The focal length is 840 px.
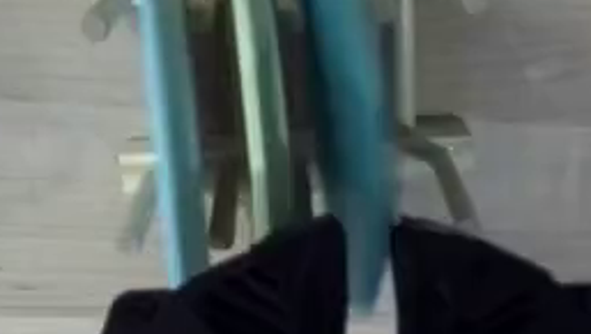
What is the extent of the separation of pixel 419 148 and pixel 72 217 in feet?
0.439

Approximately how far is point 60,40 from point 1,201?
6.8 centimetres

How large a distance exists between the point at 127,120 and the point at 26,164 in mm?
42

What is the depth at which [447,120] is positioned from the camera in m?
0.309

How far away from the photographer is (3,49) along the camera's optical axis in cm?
30.1

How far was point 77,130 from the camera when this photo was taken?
0.313 m

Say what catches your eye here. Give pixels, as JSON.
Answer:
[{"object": "teal plate", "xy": [341, 74]}]

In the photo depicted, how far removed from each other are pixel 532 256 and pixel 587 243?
2.3 cm

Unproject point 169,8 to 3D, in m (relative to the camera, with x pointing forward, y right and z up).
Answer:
(0.212, -0.031, 0.039)

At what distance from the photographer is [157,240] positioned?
32.8cm

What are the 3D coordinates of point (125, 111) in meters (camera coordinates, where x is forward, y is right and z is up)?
(0.310, -0.061, 0.020)

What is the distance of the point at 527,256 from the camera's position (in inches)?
13.20

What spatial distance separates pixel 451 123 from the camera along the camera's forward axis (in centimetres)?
30.9

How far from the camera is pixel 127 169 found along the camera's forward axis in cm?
30.3

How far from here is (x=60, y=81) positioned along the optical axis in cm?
30.5
